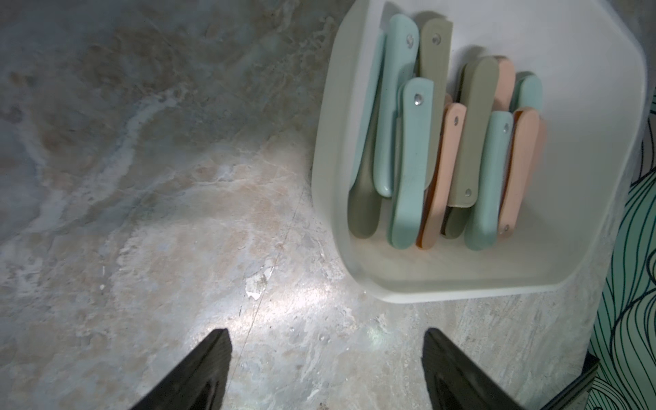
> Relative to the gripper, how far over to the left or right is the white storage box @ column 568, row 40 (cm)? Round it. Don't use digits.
seventeen centimetres right
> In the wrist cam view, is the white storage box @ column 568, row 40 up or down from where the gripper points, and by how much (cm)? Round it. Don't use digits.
eleven centimetres up
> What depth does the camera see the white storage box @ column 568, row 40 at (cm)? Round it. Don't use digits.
sixteen centimetres
